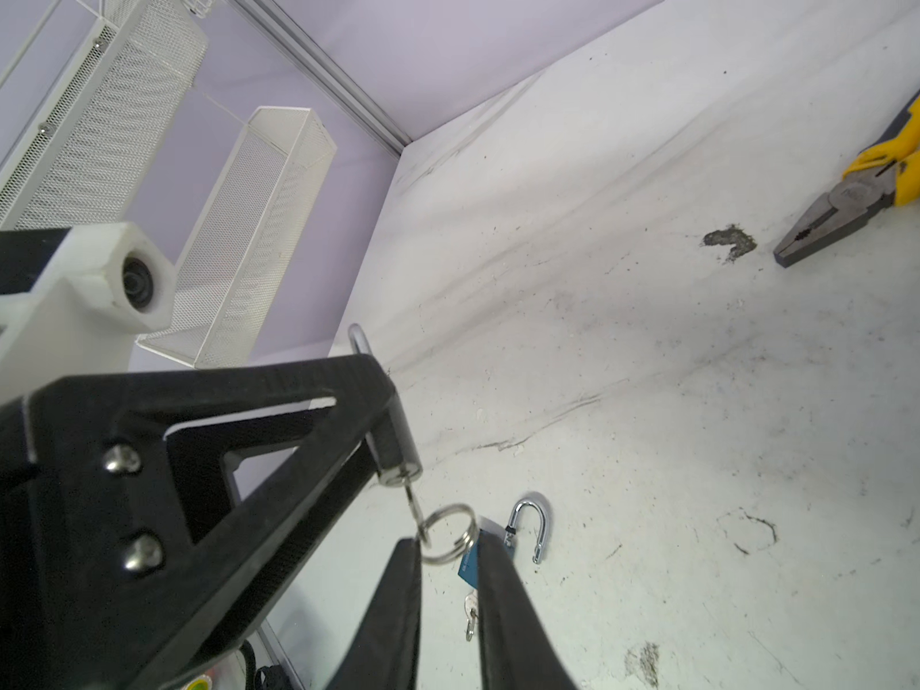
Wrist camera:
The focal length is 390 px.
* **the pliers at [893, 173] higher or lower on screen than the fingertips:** higher
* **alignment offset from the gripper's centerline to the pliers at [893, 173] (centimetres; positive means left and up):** [-23.8, 6.6]
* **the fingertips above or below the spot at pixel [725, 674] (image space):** above
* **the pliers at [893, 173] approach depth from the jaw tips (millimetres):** 151
